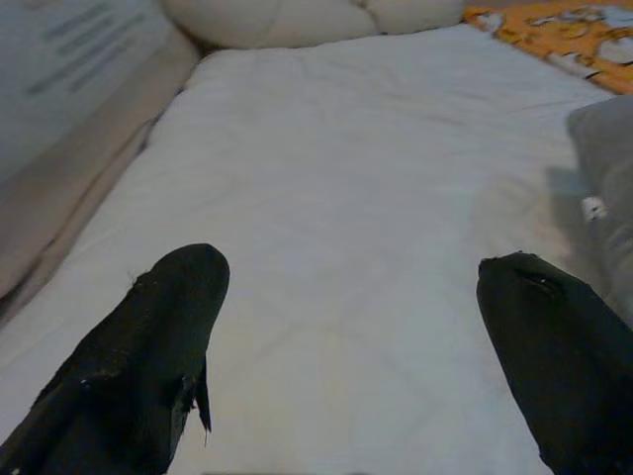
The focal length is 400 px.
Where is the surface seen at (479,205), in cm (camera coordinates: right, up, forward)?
(16.8, 3.8, 43.0)

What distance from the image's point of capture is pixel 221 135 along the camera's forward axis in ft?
2.029

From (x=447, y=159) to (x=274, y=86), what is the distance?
1.357 ft

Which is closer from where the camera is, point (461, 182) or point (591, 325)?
point (591, 325)

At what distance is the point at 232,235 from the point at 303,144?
8.27 inches

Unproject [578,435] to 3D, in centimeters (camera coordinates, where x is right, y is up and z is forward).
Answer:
(4.2, -3.1, 6.6)

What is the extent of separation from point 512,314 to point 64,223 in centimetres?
48.9

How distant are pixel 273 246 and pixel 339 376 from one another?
15.7 cm

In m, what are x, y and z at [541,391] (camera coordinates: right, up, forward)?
(0.041, -0.027, 0.075)

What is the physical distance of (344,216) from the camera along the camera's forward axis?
0.429 metres

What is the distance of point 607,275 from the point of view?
0.284 meters

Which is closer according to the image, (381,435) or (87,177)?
(381,435)

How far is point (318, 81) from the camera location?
78.5 cm

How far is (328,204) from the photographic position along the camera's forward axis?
448 mm

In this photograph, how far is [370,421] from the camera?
254mm

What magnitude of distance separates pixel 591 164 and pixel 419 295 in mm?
185

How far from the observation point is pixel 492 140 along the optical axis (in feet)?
1.787

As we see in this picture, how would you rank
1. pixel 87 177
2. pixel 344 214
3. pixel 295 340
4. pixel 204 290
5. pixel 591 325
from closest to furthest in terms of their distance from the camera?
pixel 591 325, pixel 204 290, pixel 295 340, pixel 344 214, pixel 87 177

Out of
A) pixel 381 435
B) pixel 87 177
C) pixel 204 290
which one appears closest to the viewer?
pixel 204 290

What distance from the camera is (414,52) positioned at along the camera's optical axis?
2.880 ft

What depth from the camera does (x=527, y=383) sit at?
0.079m

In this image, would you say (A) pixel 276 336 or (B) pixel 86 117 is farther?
(B) pixel 86 117

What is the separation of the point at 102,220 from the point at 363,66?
1.976 ft
